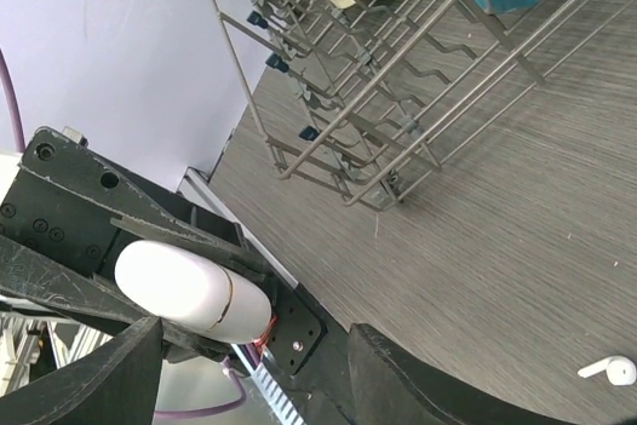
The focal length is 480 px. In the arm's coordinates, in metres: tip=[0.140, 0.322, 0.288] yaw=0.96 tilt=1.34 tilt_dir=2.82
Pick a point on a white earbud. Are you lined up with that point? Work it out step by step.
White earbud: pixel (619, 368)
Going straight down, the gripper lands at: (566, 388)
Offset right in the image ≈ 0.034 m
Offset up in the image ≈ 0.008 m
Image right, in the arm's axes = (cos(yaw), sin(yaw)) = (cos(0.96), sin(0.96)) = (0.574, 0.819)
Image up, in the arm's axes = (-sin(yaw), cos(yaw)) = (-0.819, 0.574)
Move = offset right × image right + offset up × image up = 0.034 × (0.574, 0.819) + 0.008 × (-0.819, 0.574) = (0.013, 0.032) m
New position = tip + move = (0.140, 0.322) + (0.013, 0.032) = (0.153, 0.354) m
Distance to move = √(0.013² + 0.032²) = 0.035 m
Lined up (within 0.02 m)? 0.035 ≥ 0.02, so no
